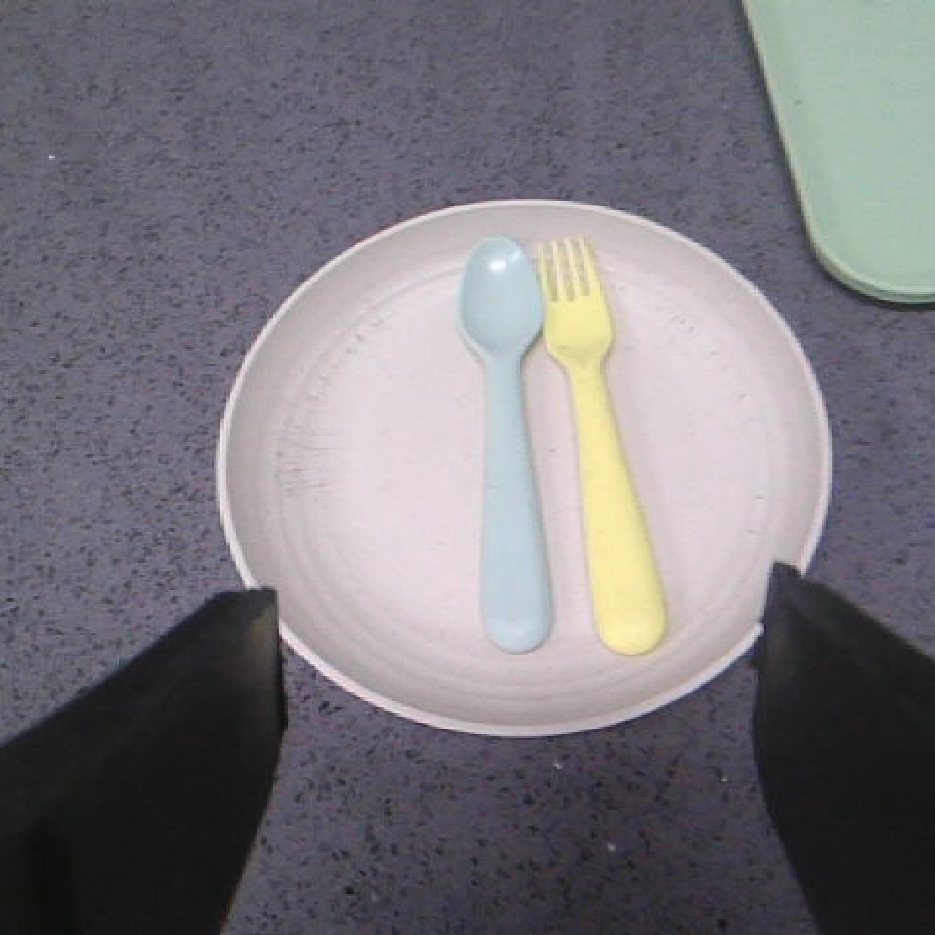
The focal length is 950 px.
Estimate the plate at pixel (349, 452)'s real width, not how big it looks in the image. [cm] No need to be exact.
20 cm.
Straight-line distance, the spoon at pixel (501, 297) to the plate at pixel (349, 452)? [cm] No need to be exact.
8 cm.
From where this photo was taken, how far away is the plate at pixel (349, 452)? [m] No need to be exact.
0.34 m.
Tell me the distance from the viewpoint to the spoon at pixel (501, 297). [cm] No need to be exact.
36 cm.
